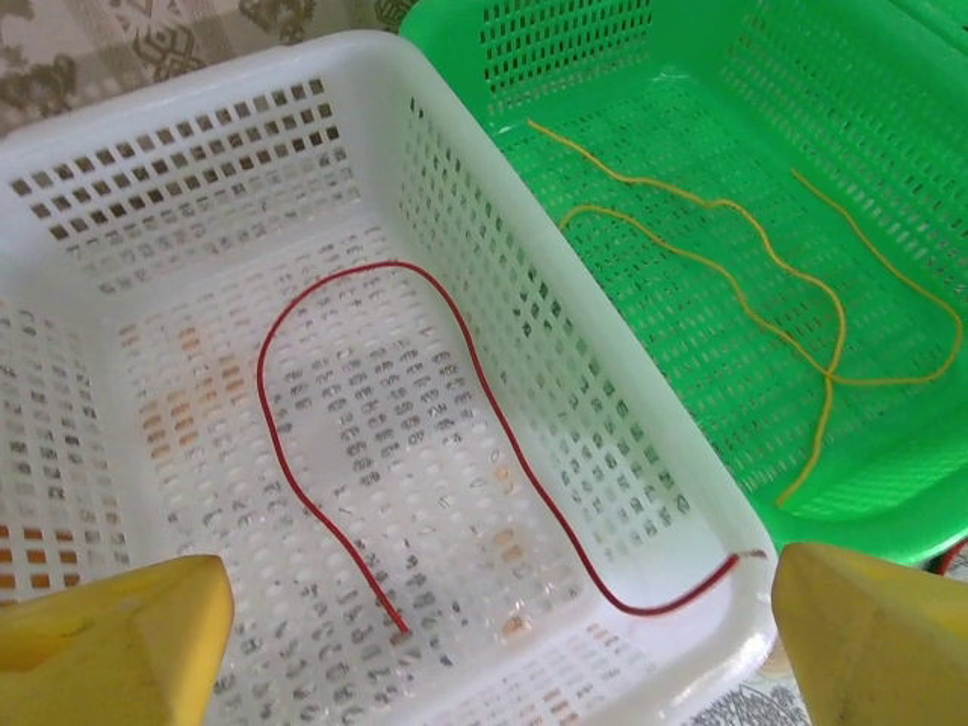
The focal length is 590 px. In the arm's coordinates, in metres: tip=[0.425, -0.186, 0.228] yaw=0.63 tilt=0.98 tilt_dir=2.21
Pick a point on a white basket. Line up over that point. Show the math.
White basket: at (173, 210)
Spot straight below the gripper: (503, 661)
Gap right in the image: about -0.183 m
Gap up in the image: about 0.225 m
Image right, in the arm's axes = (cos(yaw), sin(yaw)) = (cos(0.63), sin(0.63)) = (0.808, 0.589)
Image up, in the arm's axes = (-sin(yaw), cos(yaw)) = (-0.589, 0.808)
Move = gap right * image right + gap up * image up = -0.183 * (0.808, 0.589) + 0.225 * (-0.589, 0.808) = (-0.280, 0.074) m
Goal = tip + move = (0.425, -0.186) + (-0.280, 0.074) = (0.145, -0.112) m
Length of the move = sqrt((-0.280)^2 + 0.074^2) = 0.290 m
Lined up before moving (within 0.02 m)? 0.290 >= 0.02, so no
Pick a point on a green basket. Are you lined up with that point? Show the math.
Green basket: at (711, 97)
Spot straight below the gripper: (503, 661)
Gap right in the image: about 0.160 m
Gap up in the image: about 0.369 m
Image right, in the arm's axes = (cos(yaw), sin(yaw)) = (cos(0.63), sin(0.63)) = (0.808, 0.589)
Image up, in the arm's axes = (-sin(yaw), cos(yaw)) = (-0.589, 0.808)
Move = gap right * image right + gap up * image up = 0.160 * (0.808, 0.589) + 0.369 * (-0.589, 0.808) = (-0.088, 0.392) m
Goal = tip + move = (0.425, -0.186) + (-0.088, 0.392) = (0.337, 0.206) m
Length of the move = sqrt((-0.088)^2 + 0.392^2) = 0.402 m
Lined up (within 0.02 m)? 0.402 >= 0.02, so no
